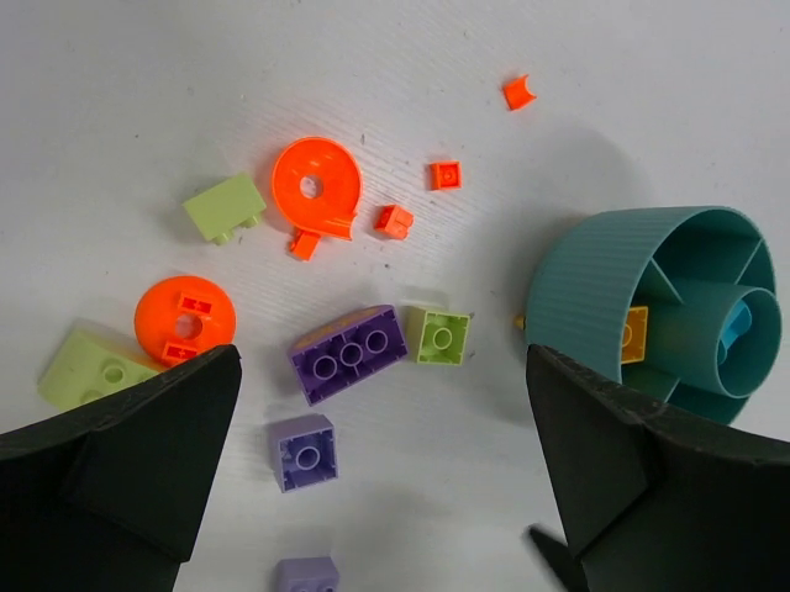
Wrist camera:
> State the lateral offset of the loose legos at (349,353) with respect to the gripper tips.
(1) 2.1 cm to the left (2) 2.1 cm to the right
1
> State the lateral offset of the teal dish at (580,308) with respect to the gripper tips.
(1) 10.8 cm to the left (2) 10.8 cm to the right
2
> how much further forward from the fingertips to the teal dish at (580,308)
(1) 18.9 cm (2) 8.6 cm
2
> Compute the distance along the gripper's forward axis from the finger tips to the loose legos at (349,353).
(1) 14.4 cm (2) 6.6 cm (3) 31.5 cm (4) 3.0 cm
2
